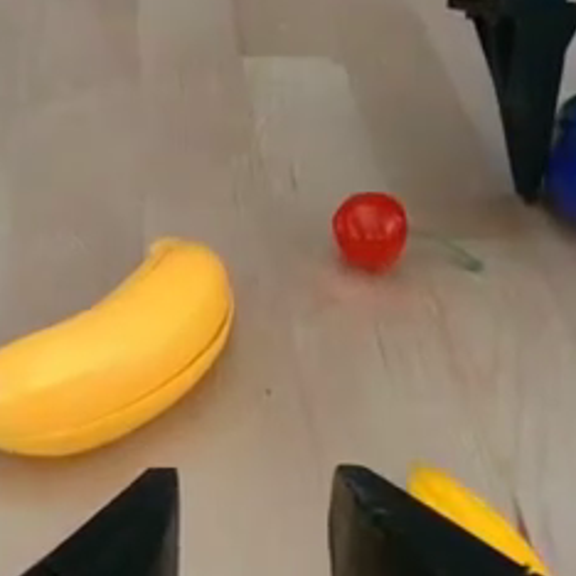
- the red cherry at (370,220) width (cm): 2
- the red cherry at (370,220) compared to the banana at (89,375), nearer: banana
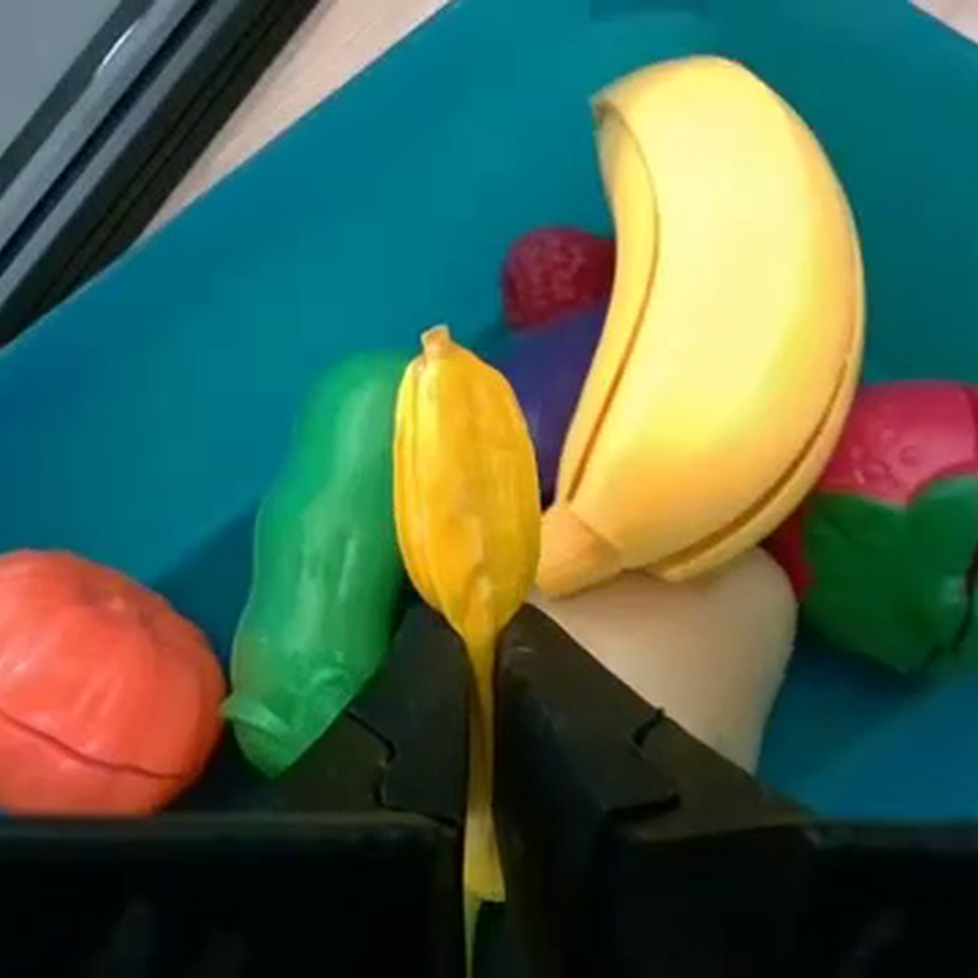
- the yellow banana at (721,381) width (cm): 3
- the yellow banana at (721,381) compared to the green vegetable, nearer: yellow banana
